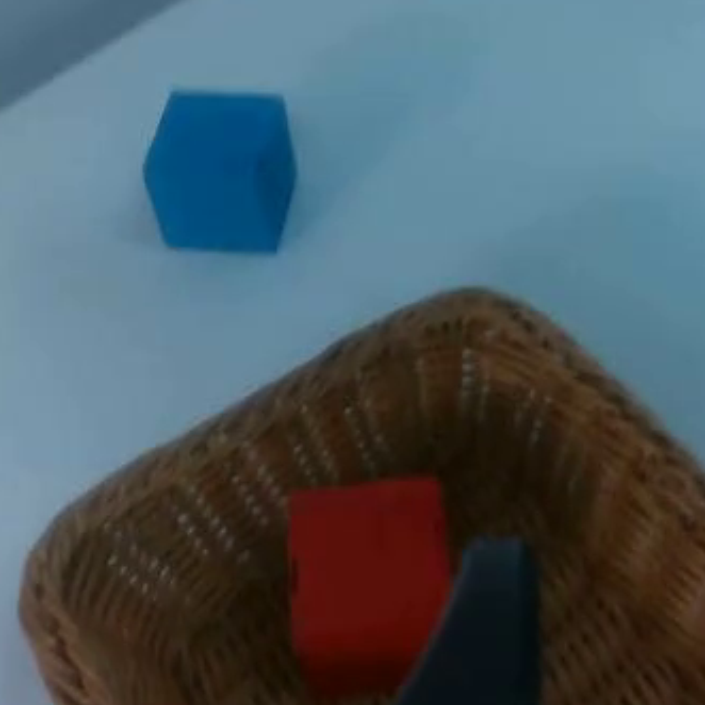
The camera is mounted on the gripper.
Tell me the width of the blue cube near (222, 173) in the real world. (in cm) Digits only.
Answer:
7.0
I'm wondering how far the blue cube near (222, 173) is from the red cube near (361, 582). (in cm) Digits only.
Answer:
20.5
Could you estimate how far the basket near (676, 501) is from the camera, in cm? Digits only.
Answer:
42.1
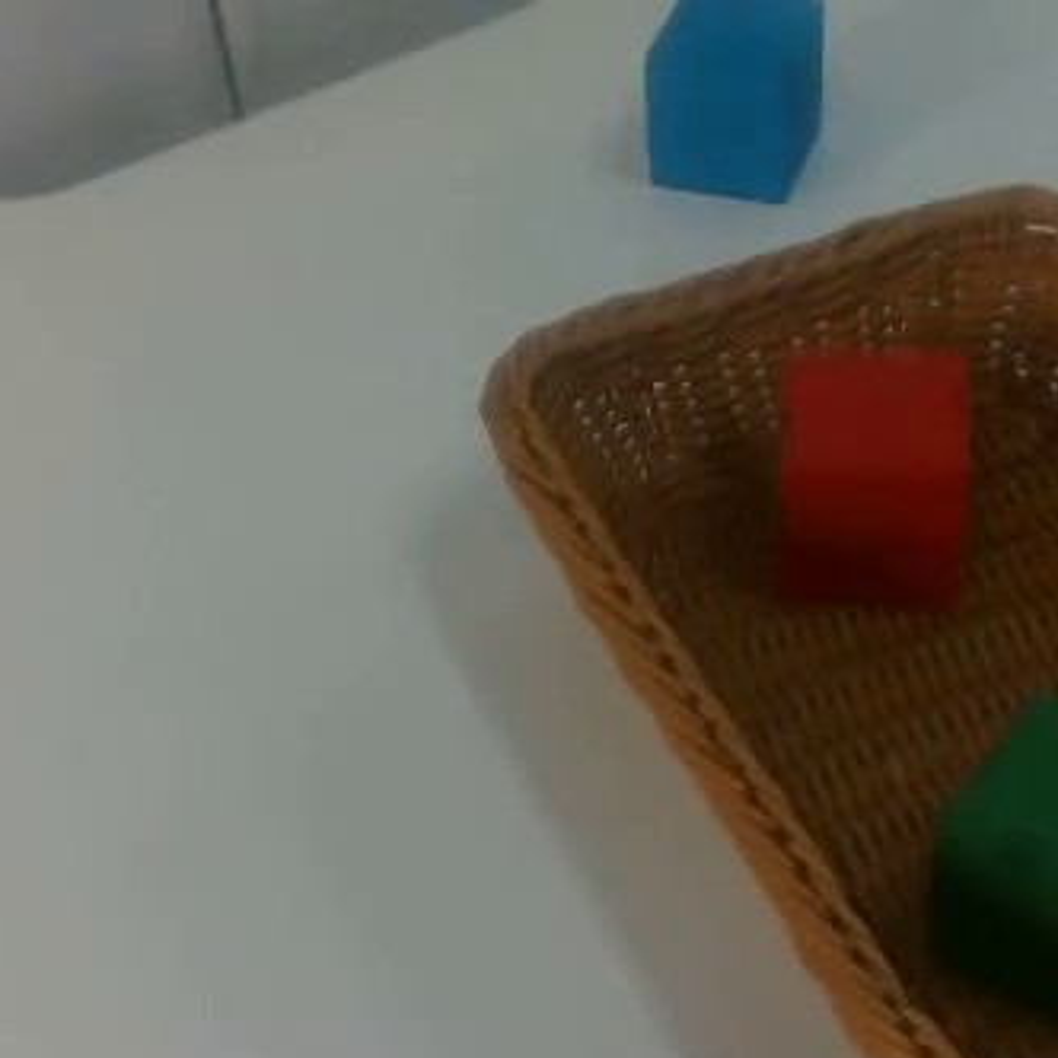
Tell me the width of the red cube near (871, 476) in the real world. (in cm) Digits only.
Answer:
5.1
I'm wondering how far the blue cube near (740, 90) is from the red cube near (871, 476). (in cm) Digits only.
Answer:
21.6
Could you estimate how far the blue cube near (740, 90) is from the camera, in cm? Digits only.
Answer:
66.0
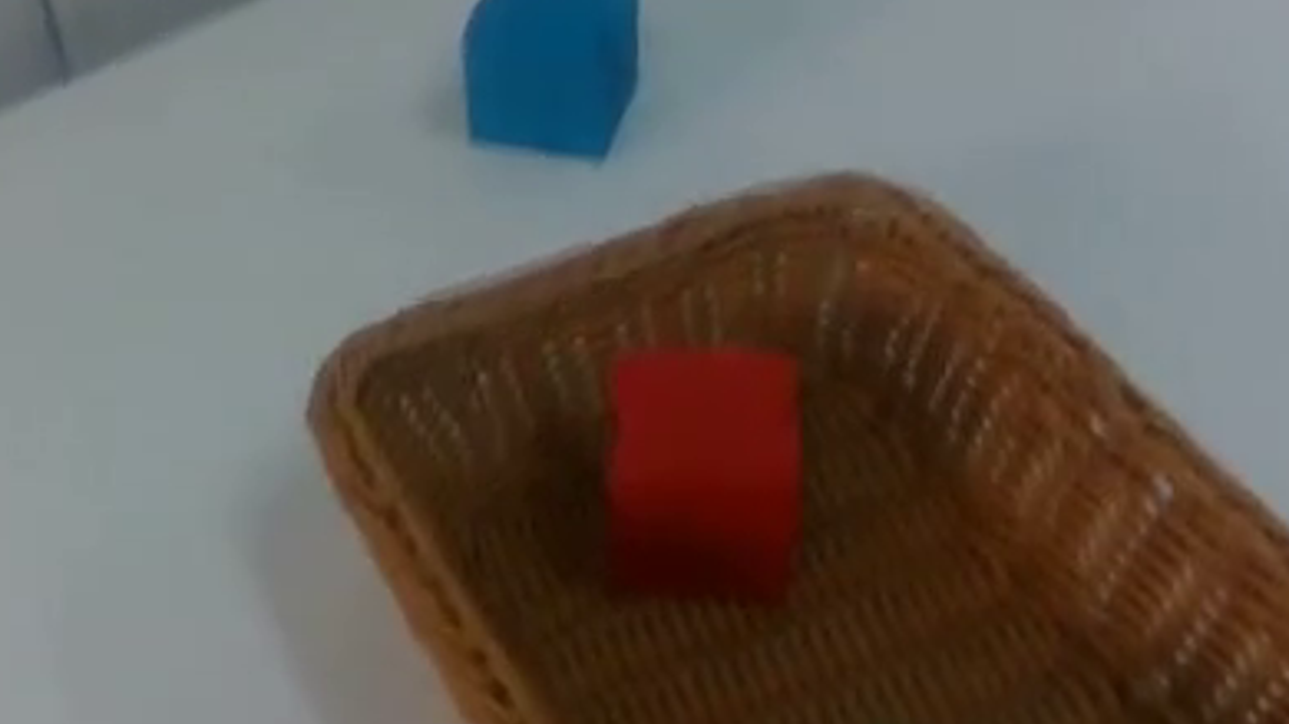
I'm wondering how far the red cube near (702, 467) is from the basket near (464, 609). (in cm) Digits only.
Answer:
7.7
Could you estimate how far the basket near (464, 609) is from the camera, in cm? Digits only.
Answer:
49.6
